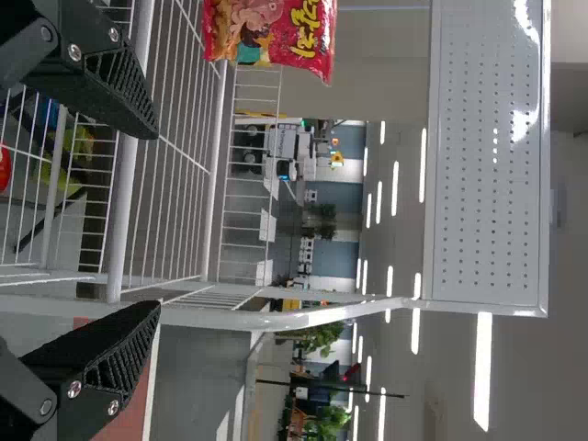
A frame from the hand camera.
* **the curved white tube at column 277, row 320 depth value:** 319 millimetres
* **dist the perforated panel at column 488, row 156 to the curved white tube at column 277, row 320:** 447 millimetres
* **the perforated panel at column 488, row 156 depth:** 569 millimetres
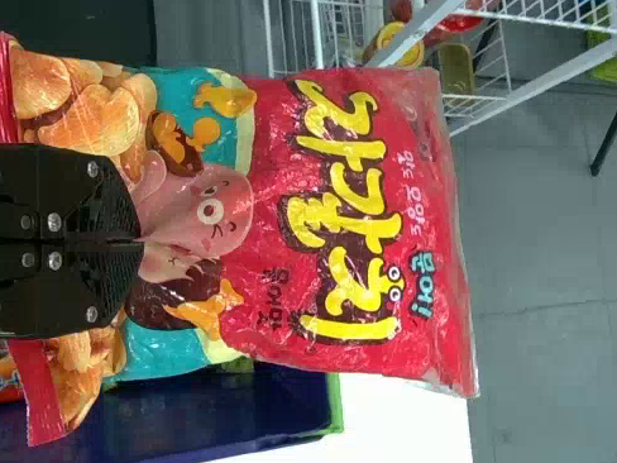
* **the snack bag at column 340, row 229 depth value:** 207 millimetres
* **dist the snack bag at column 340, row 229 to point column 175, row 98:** 90 millimetres
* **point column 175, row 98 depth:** 212 millimetres
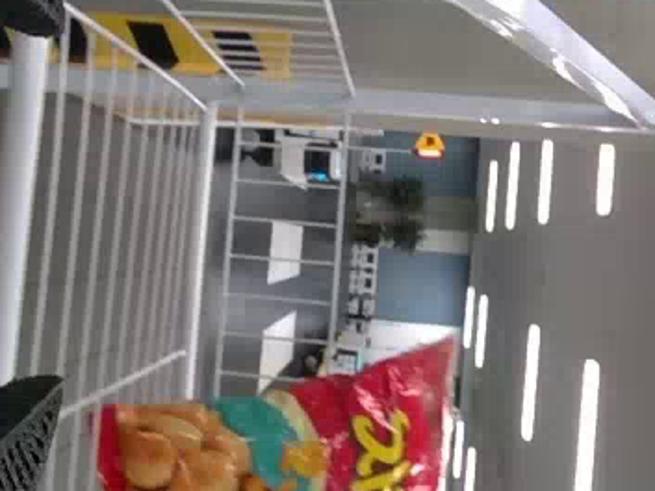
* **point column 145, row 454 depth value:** 379 millimetres
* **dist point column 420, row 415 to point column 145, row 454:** 168 millimetres
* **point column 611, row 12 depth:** 1450 millimetres
